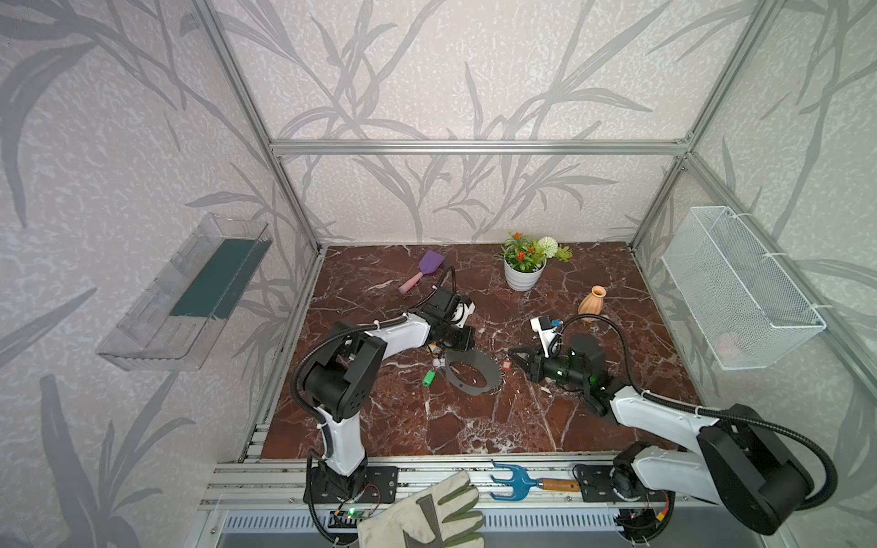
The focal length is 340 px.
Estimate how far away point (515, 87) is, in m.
0.862
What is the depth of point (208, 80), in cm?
75.7
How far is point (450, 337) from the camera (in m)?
0.823
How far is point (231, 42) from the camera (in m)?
0.773
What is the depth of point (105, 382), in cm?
54.3
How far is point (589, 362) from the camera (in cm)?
65.7
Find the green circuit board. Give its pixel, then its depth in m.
(338, 519), 0.730 m
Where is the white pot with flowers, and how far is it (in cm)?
(525, 261), 99.4 cm
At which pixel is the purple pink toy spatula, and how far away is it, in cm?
(431, 260), 116.3 cm
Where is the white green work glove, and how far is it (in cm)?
(447, 513), 71.0 cm
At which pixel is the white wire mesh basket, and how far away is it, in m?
(761, 322), 0.615 m
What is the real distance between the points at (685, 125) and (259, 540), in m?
1.444
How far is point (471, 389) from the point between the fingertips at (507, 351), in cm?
16.0
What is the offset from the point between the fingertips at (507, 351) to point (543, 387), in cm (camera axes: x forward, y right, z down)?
6.7, 10.4, 11.0
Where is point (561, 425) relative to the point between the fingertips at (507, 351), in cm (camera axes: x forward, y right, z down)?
1.0, 13.6, 18.5
